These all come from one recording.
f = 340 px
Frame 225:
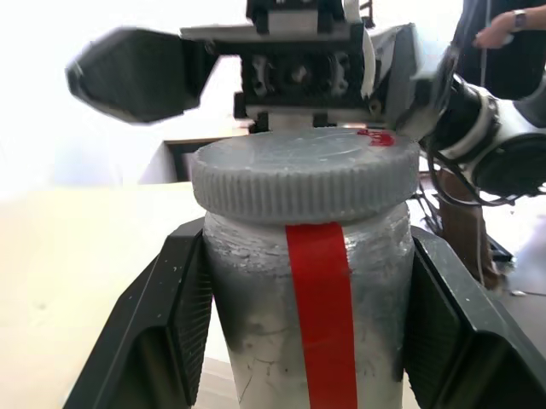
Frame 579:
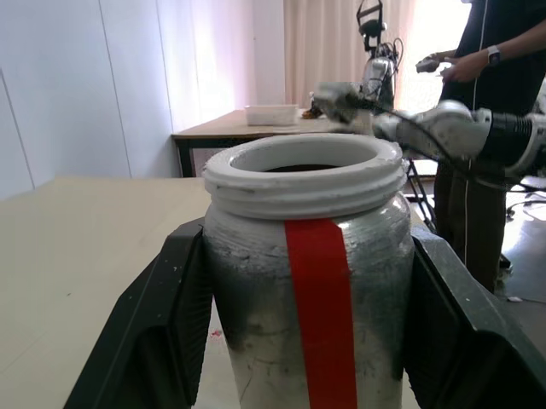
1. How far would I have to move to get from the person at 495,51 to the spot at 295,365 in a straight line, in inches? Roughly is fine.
44 inches
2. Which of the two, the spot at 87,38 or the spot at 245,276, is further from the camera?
the spot at 87,38
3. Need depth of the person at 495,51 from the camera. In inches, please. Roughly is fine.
36 inches
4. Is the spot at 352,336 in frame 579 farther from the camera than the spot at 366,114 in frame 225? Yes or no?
no
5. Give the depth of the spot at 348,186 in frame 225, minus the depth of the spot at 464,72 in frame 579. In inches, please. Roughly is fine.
-34 inches
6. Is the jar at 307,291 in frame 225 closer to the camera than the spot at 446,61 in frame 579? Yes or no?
yes
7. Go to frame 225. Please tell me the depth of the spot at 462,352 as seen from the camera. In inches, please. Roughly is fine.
2 inches
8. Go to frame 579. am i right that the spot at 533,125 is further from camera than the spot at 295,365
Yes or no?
yes
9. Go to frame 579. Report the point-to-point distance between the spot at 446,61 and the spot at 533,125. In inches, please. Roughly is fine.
31 inches
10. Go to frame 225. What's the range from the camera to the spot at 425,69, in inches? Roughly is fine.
3 inches
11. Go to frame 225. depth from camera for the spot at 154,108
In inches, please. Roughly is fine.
5 inches
